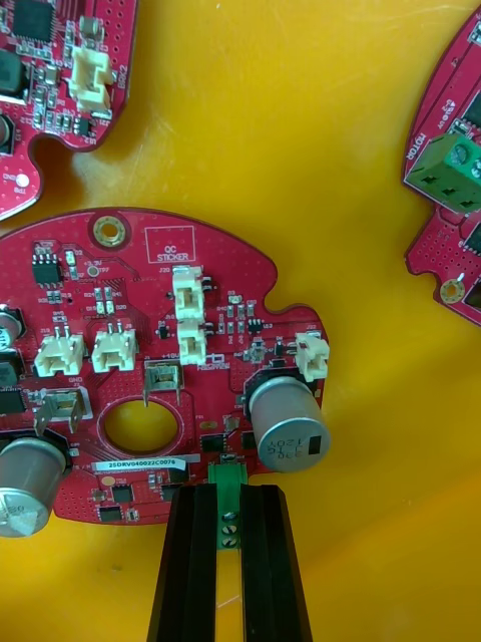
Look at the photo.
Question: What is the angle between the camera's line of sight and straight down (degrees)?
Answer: 21

